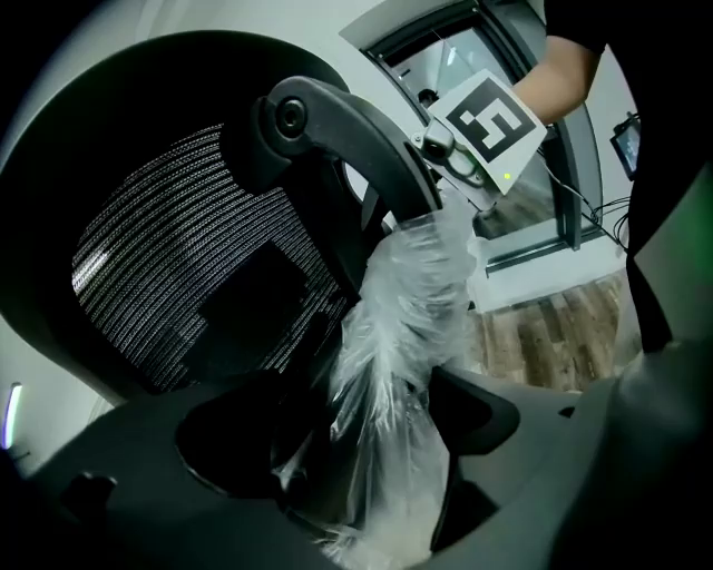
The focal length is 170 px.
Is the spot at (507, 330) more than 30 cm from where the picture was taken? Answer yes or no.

yes

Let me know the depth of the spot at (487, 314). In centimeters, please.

97.7

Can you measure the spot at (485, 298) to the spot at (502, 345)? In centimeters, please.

33.3

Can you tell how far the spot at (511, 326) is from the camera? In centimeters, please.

80.8

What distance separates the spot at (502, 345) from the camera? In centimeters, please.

80.2

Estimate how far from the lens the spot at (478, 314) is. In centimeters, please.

103.3

